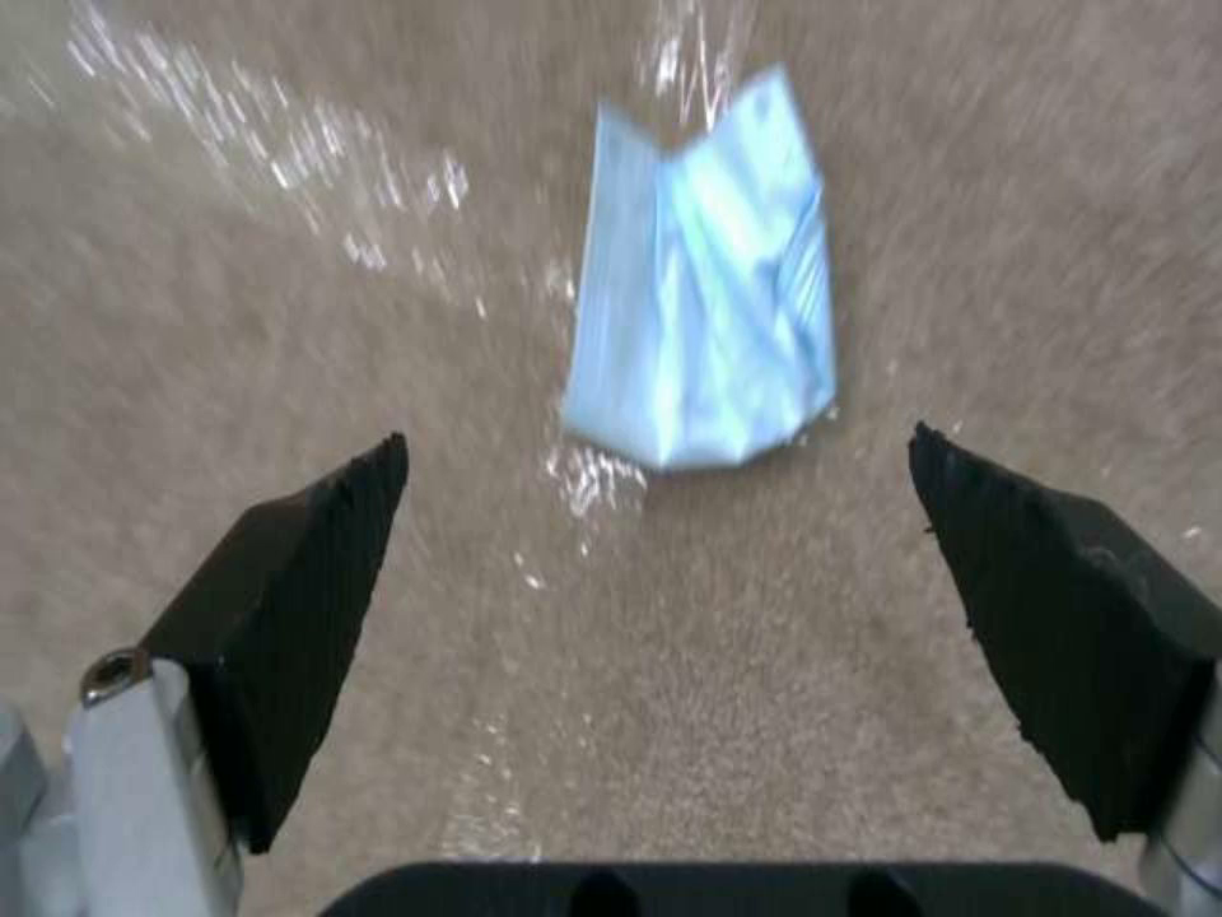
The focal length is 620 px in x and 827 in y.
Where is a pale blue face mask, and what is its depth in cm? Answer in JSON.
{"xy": [702, 352], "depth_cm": 22.1}
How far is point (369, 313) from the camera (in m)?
0.220
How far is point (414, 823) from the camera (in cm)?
20.5
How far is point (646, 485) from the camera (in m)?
0.215
